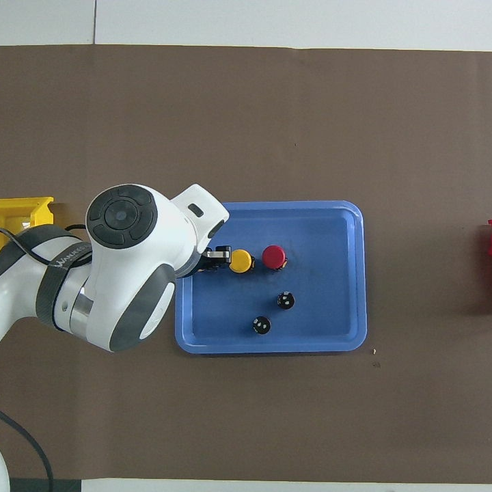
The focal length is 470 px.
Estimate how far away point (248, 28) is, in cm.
90.9
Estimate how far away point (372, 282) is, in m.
0.848
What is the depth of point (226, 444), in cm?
81.5
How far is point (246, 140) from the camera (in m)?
0.881
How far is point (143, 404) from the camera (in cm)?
82.5
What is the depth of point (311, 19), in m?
0.911
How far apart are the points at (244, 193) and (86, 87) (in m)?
0.362
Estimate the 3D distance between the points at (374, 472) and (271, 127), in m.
0.647
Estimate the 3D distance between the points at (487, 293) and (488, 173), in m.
0.224
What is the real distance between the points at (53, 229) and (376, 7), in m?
0.740
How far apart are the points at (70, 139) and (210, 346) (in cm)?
46.8
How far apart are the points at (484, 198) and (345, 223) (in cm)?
26.6
